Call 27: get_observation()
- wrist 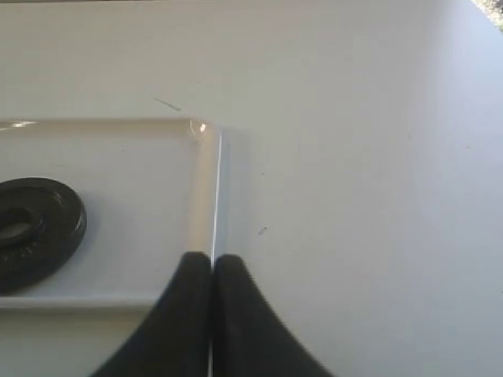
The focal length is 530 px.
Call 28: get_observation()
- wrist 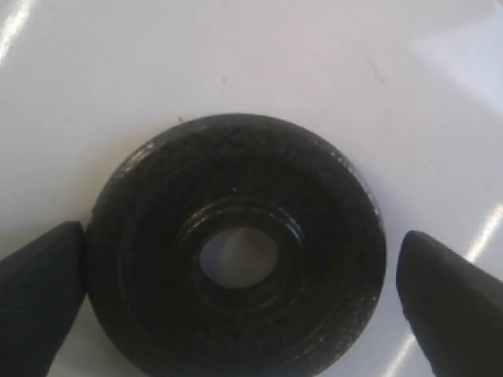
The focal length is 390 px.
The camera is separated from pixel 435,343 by 8.8 cm.
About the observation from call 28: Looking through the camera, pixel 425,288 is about 9.7 cm away.
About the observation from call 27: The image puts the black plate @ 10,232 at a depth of 35.9 cm.
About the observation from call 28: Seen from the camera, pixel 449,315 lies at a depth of 8.7 cm.
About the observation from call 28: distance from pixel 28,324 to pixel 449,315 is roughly 8.6 cm
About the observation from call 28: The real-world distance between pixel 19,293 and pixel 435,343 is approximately 9.1 cm.
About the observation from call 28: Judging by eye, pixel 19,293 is 8.1 cm from the camera.
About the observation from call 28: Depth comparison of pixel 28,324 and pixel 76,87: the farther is pixel 76,87.
